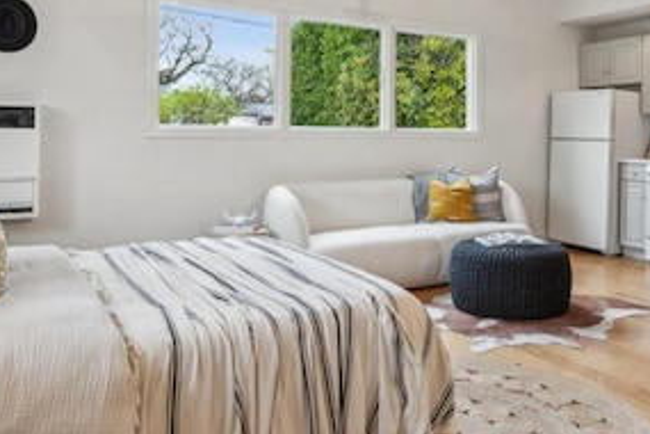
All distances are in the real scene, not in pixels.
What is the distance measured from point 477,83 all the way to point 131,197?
10.1 feet

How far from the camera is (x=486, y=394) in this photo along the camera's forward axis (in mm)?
2723

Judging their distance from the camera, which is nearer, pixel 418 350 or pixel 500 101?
pixel 418 350

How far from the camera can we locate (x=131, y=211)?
4.56 m

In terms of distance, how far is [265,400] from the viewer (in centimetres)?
186

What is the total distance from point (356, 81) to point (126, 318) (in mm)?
3734

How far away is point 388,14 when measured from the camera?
5.23 metres

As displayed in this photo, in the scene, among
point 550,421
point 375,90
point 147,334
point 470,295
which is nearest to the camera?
point 147,334

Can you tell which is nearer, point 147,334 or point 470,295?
point 147,334

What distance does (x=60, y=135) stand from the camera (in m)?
4.32

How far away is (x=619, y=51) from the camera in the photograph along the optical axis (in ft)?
18.8

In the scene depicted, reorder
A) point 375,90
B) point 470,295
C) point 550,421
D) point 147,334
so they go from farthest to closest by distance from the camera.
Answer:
point 375,90 → point 470,295 → point 550,421 → point 147,334

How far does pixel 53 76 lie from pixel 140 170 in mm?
785

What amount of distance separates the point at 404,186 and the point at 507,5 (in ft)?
6.85

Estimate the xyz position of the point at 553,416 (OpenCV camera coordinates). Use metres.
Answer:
(0.88, 0.76, 2.50)

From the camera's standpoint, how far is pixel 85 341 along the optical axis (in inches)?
68.7

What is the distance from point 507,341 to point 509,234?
135cm

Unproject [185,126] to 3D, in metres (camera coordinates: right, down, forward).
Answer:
(-0.94, -0.65, 4.69)

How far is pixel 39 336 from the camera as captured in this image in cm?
176

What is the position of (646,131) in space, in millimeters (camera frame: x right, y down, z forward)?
(3009, -788, 5676)

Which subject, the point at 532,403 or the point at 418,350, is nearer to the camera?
the point at 418,350

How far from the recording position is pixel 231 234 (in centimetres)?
456

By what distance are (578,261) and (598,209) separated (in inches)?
21.4
